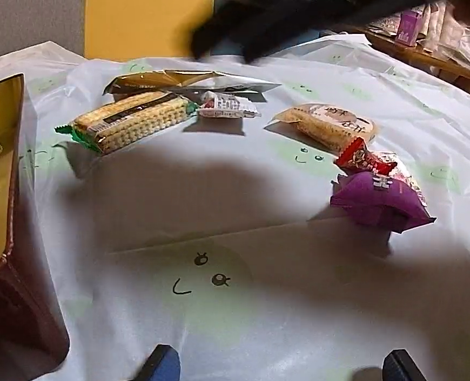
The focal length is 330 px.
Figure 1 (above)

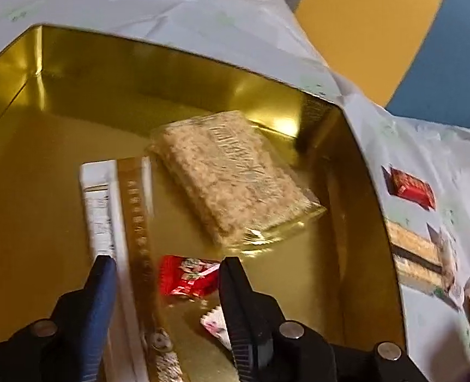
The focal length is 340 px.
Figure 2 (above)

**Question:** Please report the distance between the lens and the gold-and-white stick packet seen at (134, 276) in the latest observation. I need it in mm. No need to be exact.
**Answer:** Approximately 165 mm.

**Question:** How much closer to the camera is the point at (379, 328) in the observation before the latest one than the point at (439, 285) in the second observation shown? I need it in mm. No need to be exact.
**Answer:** 125 mm.

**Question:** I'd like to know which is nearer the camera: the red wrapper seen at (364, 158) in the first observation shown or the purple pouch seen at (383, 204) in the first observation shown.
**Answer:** The purple pouch.

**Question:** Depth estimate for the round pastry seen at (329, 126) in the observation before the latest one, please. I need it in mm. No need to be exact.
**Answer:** Approximately 261 mm.

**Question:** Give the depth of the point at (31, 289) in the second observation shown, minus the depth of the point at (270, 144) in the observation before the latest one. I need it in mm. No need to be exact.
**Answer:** -109 mm.

